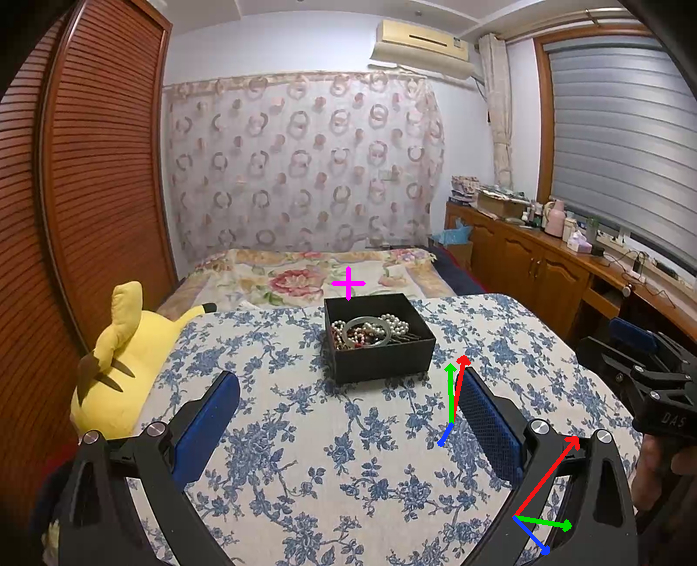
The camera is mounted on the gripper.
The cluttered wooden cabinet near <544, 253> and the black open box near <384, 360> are 1.46 m apart.
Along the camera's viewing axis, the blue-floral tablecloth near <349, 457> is 0.24 m out.
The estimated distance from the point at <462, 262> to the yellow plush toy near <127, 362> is 2.09 m.
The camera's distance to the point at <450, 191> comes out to 2.21 m.
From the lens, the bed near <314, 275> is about 1.30 m away.
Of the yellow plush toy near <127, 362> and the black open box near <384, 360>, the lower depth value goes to the black open box.
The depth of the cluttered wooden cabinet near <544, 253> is 1.23 m.
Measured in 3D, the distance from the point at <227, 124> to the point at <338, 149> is 0.92 m.
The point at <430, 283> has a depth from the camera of 1.24 m.
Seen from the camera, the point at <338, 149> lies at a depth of 1.89 m.
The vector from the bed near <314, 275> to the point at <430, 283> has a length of 0.57 m.
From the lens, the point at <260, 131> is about 1.71 m away.
